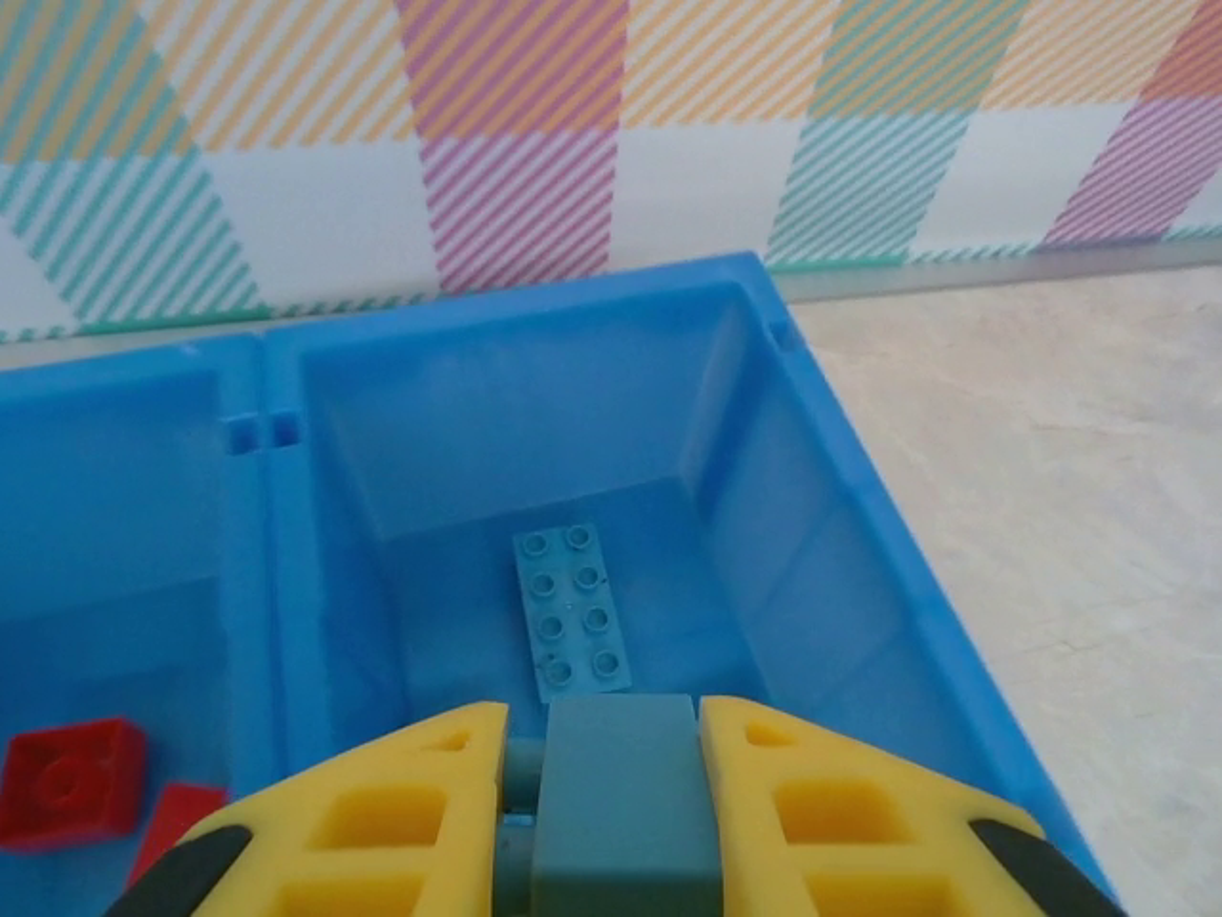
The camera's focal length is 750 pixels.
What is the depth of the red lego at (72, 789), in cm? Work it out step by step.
Physical size ≈ 3.4 cm
Edge pixels: (72, 726), (72, 845)
Size in the image = 845 - 726 = 119 px
Distance from the camera = focal length * physical size / size in the image = 750 * 3.4 / 119 = 21.4 cm
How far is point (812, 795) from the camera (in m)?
0.07
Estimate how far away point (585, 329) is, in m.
0.23
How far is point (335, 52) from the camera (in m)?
0.28
